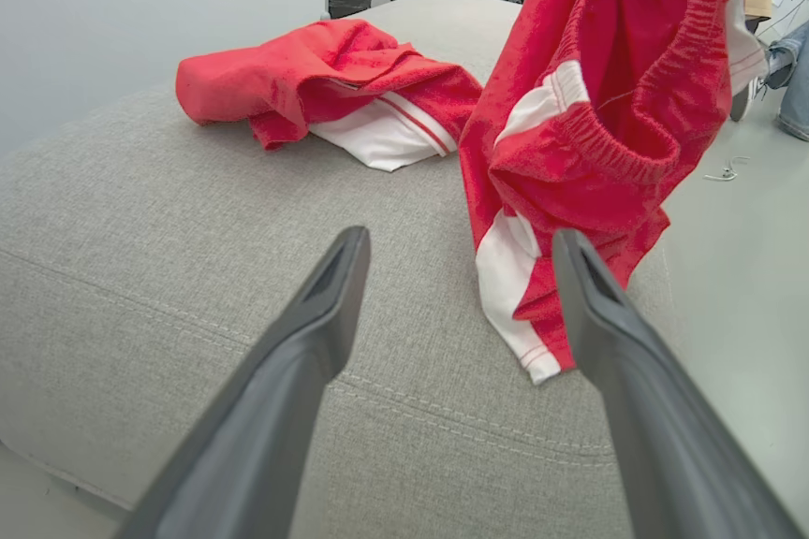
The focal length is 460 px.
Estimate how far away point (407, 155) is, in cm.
35.1
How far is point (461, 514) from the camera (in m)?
0.225
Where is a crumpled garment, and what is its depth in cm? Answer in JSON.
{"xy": [322, 78], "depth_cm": 28.9}
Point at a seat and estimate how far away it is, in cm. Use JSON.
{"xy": [130, 269], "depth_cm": 26.2}
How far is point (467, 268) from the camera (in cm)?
28.4
